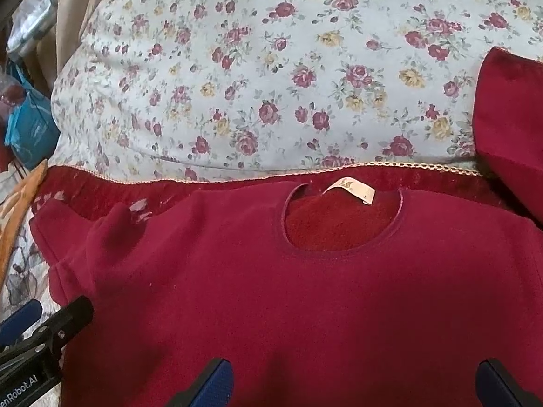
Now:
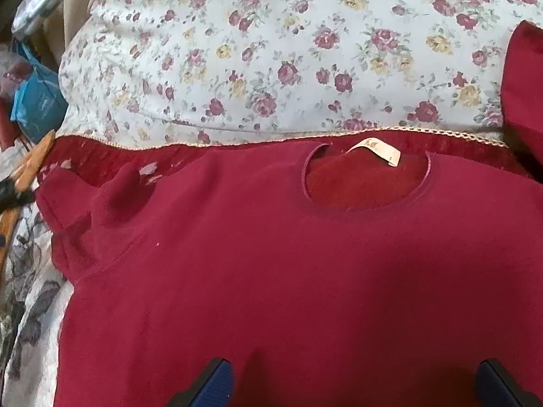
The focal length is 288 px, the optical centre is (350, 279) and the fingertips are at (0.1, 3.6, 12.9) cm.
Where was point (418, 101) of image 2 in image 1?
[392, 136]
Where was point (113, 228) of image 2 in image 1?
[108, 266]
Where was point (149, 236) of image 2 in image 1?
[143, 274]
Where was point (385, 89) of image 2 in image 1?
[361, 126]
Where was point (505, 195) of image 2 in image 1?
[474, 228]
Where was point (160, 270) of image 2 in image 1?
[155, 308]
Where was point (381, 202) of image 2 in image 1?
[355, 242]
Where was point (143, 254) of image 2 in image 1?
[138, 292]
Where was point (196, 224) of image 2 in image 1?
[186, 266]
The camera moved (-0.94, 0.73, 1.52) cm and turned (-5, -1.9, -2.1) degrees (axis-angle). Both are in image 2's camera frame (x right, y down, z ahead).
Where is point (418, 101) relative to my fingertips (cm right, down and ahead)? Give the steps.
Match in image 1: (392, 136)
Lens distortion: too large to triangulate
Estimated depth ≈ 24.9 cm
Right of the camera ≈ 7.0 cm
Down from the camera ≈ -18.3 cm
Offset = (right, down, depth) − fingertips = (7.0, -18.3, 24.9) − (0.1, 3.6, 12.9) = (6.9, -21.9, 12.0) cm
Is that point where the fingertips would close? no
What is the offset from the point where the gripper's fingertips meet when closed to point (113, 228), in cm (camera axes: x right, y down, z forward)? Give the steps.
Match in image 1: (108, 266)
Lens distortion: too large to triangulate
Estimated depth ≈ 17.8 cm
Right of the camera ≈ -20.0 cm
Down from the camera ≈ -4.3 cm
Offset = (right, down, depth) − fingertips = (-20.0, -4.3, 17.8) − (0.1, 3.6, 12.9) = (-20.1, -7.9, 4.9) cm
Is that point where the fingertips would close? no
